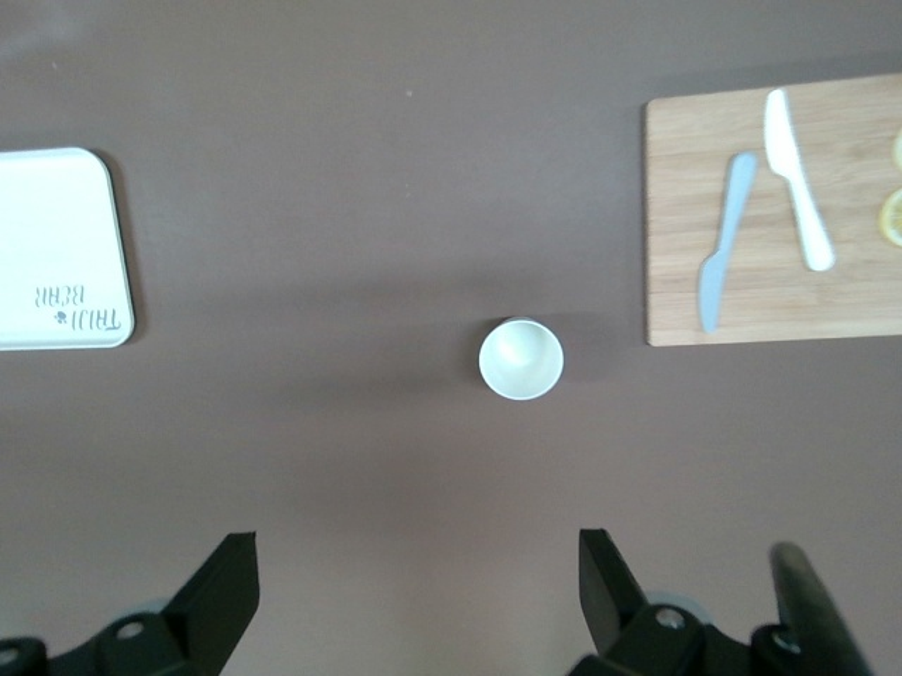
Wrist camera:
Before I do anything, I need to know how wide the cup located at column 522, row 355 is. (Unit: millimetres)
82 mm.
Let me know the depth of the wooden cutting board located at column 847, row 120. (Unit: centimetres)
49.8 cm.
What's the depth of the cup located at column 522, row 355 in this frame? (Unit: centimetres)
56.6 cm.
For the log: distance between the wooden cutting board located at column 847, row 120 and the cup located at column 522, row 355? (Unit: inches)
14.6 in.
